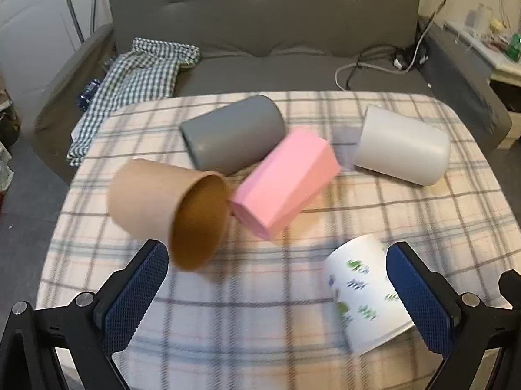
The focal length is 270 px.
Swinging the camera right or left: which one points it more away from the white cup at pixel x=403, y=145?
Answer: left
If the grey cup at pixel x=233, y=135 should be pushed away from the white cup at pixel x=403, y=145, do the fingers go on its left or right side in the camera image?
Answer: right
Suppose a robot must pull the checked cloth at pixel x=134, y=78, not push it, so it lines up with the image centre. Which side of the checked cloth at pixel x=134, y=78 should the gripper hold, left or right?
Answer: right
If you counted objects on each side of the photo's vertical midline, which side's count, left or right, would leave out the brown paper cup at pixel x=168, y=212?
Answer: right
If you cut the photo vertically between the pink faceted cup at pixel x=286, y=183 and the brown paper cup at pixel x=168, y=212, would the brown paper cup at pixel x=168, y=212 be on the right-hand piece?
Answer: no
